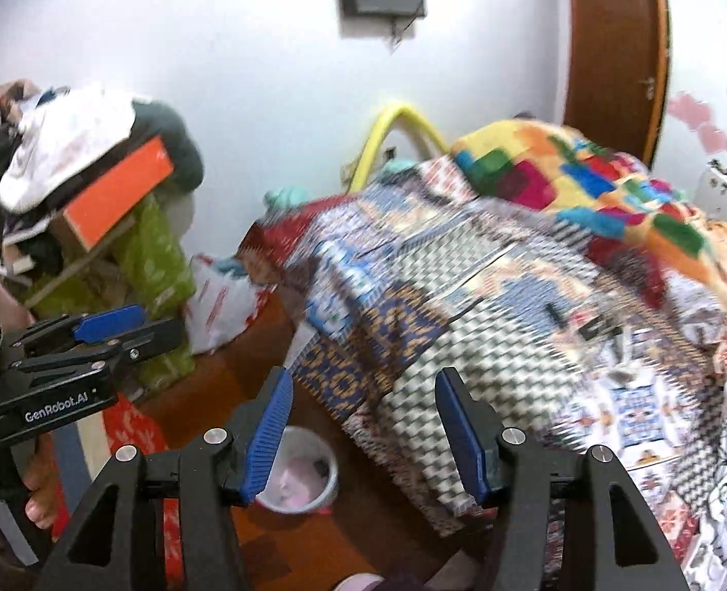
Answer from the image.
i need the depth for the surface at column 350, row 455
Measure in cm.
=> That's 73.1 cm.
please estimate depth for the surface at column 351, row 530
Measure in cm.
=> Looks like 58.8 cm.
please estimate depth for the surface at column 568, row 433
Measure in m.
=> Looks like 0.283 m.
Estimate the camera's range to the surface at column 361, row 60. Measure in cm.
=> I'd estimate 105.3 cm.
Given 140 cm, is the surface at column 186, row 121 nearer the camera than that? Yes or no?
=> Yes.
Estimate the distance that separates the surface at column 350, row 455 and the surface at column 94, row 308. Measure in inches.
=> Straight line: 28.7 in.
